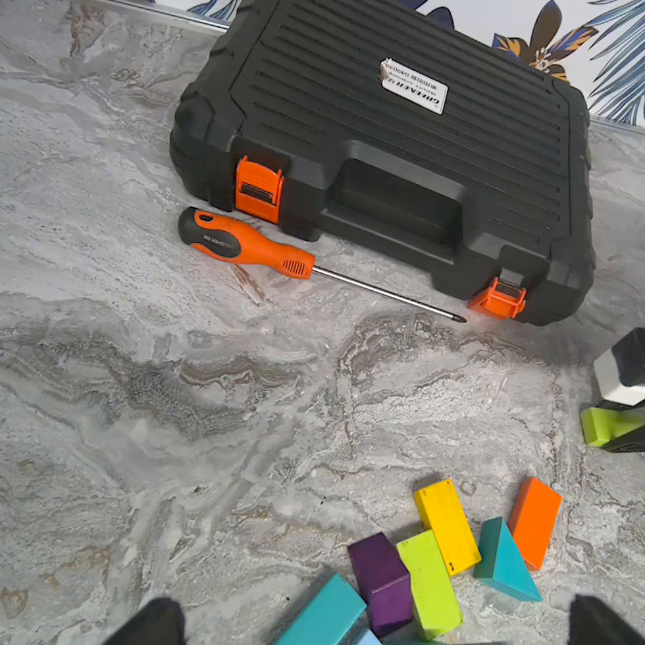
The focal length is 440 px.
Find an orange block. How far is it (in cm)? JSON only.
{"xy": [539, 503], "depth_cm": 35.4}
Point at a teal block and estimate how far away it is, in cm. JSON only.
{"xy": [315, 634], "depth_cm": 27.7}
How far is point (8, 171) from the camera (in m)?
0.357
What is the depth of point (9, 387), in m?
0.297
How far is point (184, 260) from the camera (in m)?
0.369
